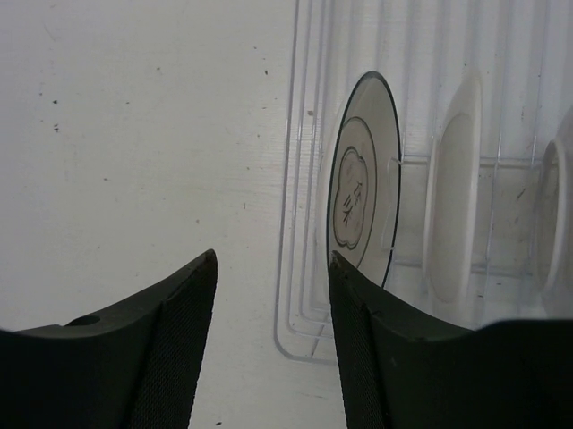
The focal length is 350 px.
Distance of pixel <125, 141> from camera < 800 mm?

Yes.

Taking pixel <284, 43> as the reference, how far behind it is pixel <105, 145> in depth, in mm? Answer in a sentence.

The depth of pixel <105, 145> exceeds that of pixel <284, 43> by 61 mm.

Kindly provide the distance between pixel <406, 18> and pixel <517, 173>. In mm, please. Answer in a sentence.

In the real scene, pixel <406, 18> and pixel <517, 173> are separated by 201 mm, point to point.

Distance, pixel <284, 43> to pixel <136, 34>, in mm? Answer in a sentence.

A straight line from pixel <284, 43> to pixel <136, 34> would be 202 mm long.

Do you think pixel <136, 34> or pixel <517, 173> is closer to the camera? Answer in a sentence.

Weighing pixel <136, 34> against pixel <517, 173> for camera distance, the nearer is pixel <517, 173>.

How far is pixel <395, 75> from me, looking through this camera, in mm? Answer in a sentence.

Pixel <395, 75> appears at a camera distance of 377 mm.

